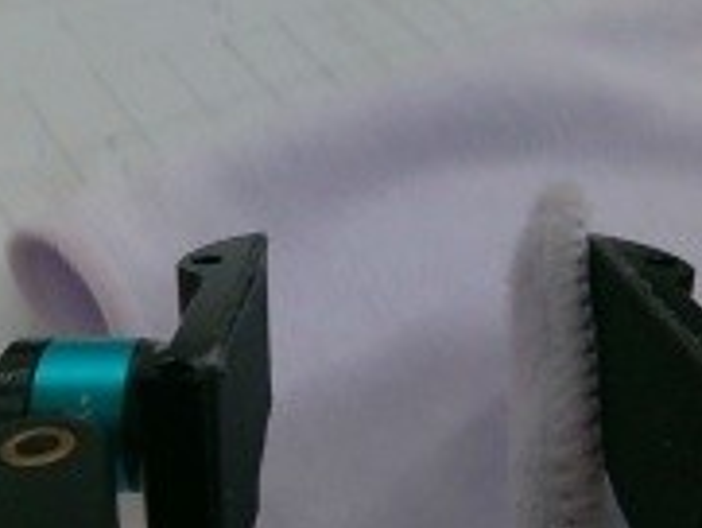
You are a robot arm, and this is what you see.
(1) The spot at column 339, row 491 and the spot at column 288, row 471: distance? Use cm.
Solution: 1.0 centimeters.
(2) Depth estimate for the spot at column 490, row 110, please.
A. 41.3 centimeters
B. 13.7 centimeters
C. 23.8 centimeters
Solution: C. 23.8 centimeters
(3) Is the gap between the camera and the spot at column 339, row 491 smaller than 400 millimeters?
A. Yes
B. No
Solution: A. Yes
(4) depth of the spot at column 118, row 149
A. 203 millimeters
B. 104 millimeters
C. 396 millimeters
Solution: A. 203 millimeters
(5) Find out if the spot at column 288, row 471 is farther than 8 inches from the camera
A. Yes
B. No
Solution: B. No
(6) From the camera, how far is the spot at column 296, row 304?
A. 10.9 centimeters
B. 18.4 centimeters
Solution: B. 18.4 centimeters
